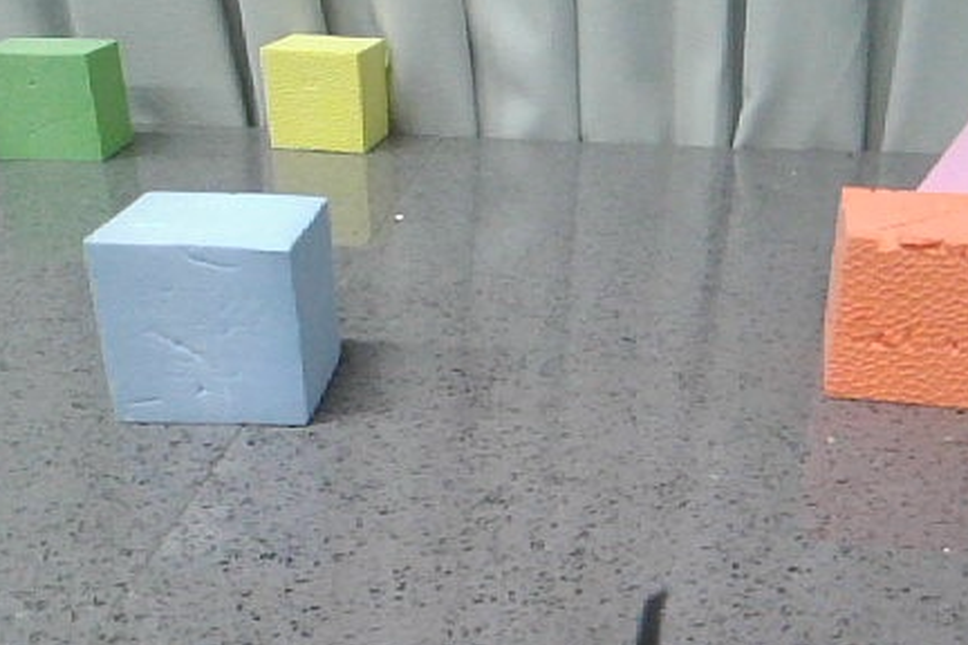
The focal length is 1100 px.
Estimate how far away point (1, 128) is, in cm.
62.9
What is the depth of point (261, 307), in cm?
33.6
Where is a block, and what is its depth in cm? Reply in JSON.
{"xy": [213, 298], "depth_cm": 33.4}
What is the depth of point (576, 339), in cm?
42.8
